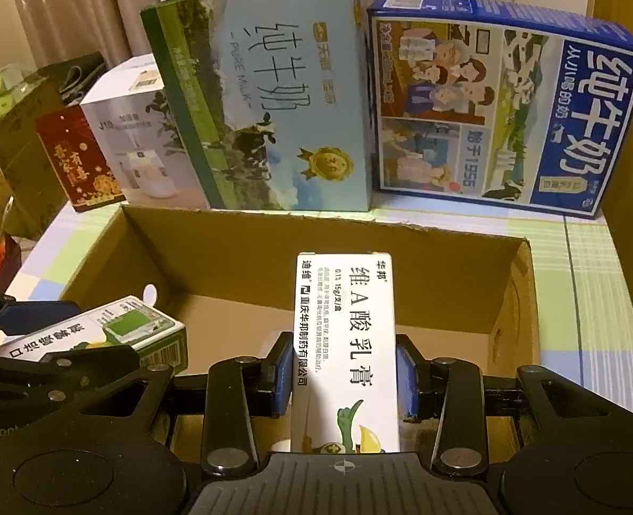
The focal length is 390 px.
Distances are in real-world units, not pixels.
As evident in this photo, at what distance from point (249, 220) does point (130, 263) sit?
0.439 feet

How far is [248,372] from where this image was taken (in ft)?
0.319

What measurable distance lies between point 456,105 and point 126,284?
356 millimetres

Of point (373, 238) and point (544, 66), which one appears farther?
point (544, 66)

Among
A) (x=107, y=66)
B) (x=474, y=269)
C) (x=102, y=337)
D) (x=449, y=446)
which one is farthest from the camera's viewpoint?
(x=107, y=66)

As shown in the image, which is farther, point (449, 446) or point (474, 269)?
point (474, 269)

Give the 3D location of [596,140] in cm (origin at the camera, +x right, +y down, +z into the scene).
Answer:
(28.4, -11.9, 32.2)

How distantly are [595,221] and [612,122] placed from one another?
0.137m

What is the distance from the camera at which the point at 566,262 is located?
0.366 meters

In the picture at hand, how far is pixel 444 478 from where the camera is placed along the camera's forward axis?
0.054m

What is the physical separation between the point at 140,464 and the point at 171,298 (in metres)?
0.373

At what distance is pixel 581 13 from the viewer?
1.062 ft

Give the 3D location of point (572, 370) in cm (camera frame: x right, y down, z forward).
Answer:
(22.5, 10.3, 29.1)

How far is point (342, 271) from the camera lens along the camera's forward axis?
0.453 feet

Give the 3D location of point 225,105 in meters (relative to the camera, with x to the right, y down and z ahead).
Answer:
(-0.092, -0.150, 0.370)

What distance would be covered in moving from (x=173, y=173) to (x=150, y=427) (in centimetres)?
43.5

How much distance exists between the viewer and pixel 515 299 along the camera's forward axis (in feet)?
0.765

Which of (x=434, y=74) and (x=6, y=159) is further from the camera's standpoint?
(x=6, y=159)

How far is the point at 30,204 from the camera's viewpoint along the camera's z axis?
961 millimetres

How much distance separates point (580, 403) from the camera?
0.067 metres

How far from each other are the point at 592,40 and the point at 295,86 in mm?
282

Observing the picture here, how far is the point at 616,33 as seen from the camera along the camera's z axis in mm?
258

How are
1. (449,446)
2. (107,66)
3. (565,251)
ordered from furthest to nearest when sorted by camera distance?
(107,66) > (565,251) > (449,446)
